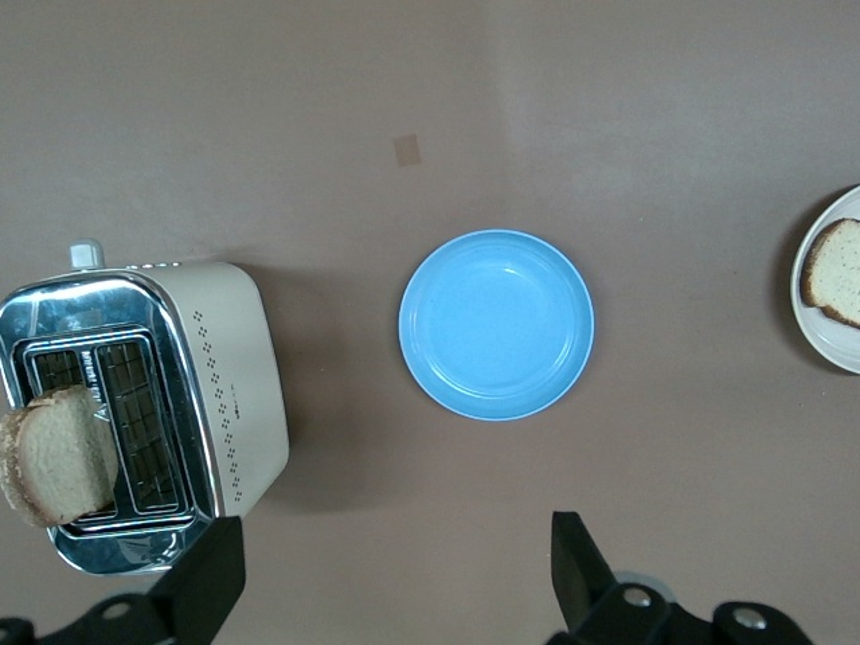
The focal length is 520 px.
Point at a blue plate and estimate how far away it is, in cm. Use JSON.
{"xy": [497, 324], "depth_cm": 54.8}
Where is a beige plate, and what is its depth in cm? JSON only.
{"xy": [840, 347], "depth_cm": 52.8}
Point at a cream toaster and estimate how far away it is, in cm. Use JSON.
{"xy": [230, 364], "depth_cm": 46.1}
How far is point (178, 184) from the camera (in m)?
0.554
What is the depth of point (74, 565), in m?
0.432
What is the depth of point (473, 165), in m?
0.532
